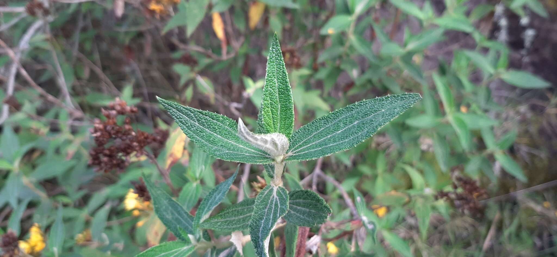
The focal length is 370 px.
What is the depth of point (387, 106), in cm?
16.5
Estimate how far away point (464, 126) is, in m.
0.382
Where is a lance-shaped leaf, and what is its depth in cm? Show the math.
Pixel: (346, 126)
Edge pixels: (287, 153), (419, 94)
Apparent span = √((419 − 287)² + (153 − 94)²) = 145 px
True span ≈ 6.6 cm
Depth = focal length × true span / apparent span = 370 × 6.6 / 145 = 16.8 cm
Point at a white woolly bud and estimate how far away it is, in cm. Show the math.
Pixel: (264, 141)
Edge pixels: (238, 129), (287, 150)
Apparent span = √((287 − 238)² + (150 − 129)²) = 53 px
True span ≈ 2.3 cm
Depth = focal length × true span / apparent span = 370 × 2.3 / 53 = 16.1 cm
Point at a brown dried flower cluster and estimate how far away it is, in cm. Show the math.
Pixel: (120, 138)
Edge pixels: (90, 155), (166, 130)
Apparent span = √((166 − 90)² + (155 − 130)²) = 80 px
True span ≈ 6.0 cm
Depth = focal length × true span / apparent span = 370 × 6.0 / 80 = 27.8 cm
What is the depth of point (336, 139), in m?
0.173
